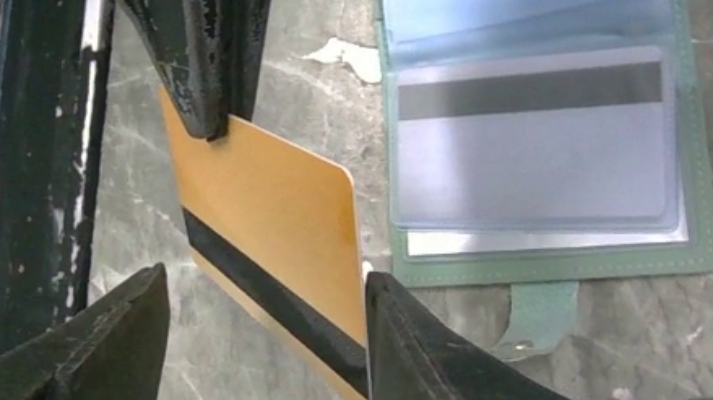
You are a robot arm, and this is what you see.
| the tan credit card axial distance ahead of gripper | 14mm |
